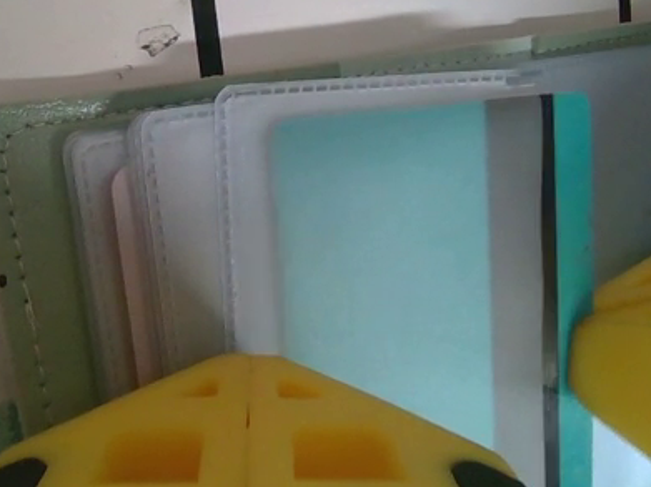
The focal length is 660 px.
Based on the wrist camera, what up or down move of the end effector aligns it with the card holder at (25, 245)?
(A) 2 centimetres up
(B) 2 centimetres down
A
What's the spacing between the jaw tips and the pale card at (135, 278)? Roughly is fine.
2 centimetres.
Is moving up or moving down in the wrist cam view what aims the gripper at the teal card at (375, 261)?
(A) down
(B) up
B
